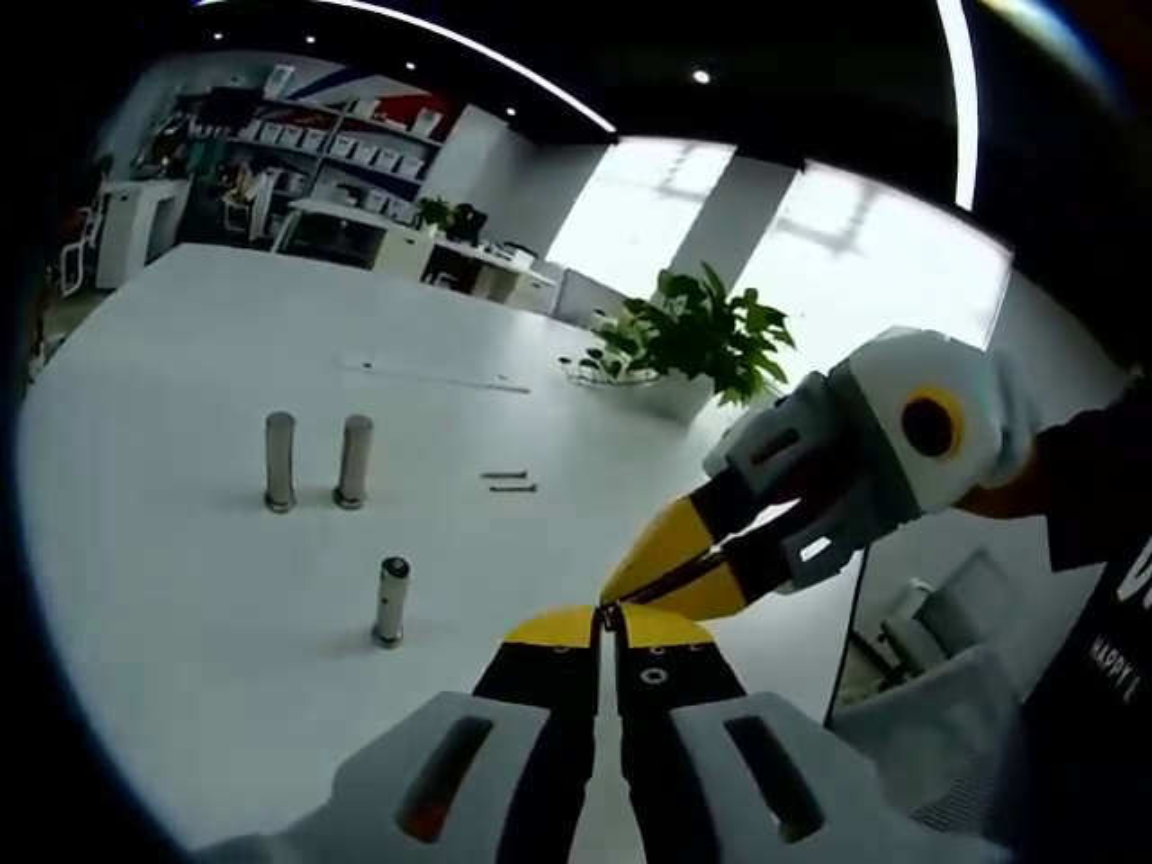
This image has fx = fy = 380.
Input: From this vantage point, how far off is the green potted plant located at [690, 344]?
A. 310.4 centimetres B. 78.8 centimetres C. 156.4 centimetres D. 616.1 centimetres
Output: B
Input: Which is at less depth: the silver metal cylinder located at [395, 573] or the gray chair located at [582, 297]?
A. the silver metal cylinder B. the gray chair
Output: A
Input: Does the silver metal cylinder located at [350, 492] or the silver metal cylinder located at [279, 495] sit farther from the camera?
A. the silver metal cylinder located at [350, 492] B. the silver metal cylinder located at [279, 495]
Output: A
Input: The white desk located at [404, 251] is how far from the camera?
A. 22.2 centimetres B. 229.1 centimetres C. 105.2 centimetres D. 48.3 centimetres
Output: B
